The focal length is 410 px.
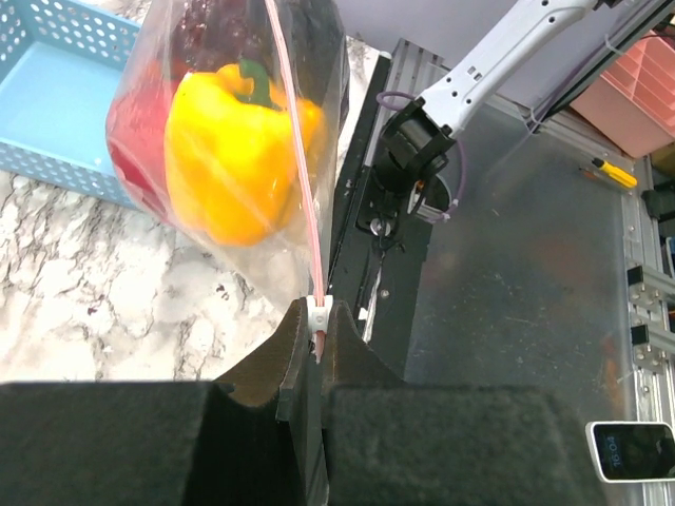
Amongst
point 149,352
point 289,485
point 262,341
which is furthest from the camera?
point 262,341

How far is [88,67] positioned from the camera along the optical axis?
0.544 metres

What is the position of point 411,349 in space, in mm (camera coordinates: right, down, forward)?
(93, 120, 543)

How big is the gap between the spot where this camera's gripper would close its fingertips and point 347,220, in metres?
0.446

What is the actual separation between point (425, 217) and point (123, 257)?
41.5cm

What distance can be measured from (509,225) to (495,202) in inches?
1.75

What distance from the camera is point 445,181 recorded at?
2.216ft

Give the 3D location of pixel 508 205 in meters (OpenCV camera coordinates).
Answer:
(0.285, -0.090, 0.701)

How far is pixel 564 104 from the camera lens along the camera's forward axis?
0.754 metres

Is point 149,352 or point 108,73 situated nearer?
point 149,352

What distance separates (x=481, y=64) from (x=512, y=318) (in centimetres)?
35.8

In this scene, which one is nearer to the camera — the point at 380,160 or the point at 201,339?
the point at 201,339

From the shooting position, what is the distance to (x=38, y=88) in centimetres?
51.2

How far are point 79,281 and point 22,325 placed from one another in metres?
0.065

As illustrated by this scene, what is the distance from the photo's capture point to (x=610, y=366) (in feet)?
2.110

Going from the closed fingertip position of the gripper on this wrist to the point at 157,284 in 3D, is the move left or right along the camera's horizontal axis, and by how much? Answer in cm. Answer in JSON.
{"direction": "left", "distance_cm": 20.4}

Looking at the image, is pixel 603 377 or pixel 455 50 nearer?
pixel 603 377

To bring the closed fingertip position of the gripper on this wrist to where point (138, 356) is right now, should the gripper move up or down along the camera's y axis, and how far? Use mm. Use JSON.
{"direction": "down", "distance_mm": 87}

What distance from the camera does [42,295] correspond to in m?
0.431

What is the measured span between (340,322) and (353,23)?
77.4cm

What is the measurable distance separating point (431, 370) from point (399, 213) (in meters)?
0.228

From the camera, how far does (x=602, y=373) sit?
0.632 metres

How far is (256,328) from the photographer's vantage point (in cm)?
49.0

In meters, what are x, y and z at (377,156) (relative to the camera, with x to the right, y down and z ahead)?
(0.055, -0.156, 0.636)

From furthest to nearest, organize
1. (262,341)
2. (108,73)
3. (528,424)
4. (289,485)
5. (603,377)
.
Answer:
(603,377), (108,73), (262,341), (289,485), (528,424)

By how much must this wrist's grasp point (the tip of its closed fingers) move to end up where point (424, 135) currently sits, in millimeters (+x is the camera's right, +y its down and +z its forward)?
(107, -167, 349)

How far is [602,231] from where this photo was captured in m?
0.754
